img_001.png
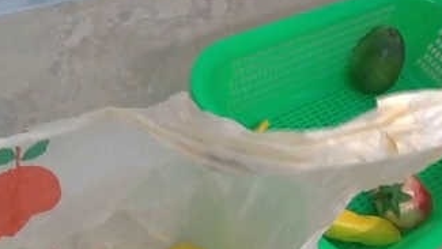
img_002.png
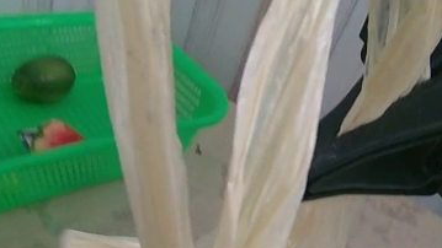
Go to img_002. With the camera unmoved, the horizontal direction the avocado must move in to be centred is right.
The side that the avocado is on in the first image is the right.
